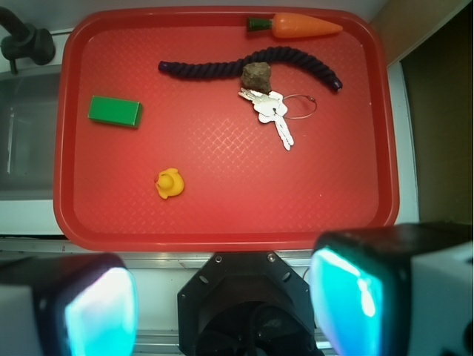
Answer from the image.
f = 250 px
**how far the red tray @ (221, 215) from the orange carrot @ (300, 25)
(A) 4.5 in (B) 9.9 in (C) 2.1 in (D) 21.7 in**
(B) 9.9 in

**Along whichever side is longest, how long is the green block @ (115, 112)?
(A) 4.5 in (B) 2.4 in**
(B) 2.4 in

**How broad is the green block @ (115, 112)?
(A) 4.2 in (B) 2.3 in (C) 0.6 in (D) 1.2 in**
(D) 1.2 in

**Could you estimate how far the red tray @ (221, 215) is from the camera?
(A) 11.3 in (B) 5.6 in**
(A) 11.3 in

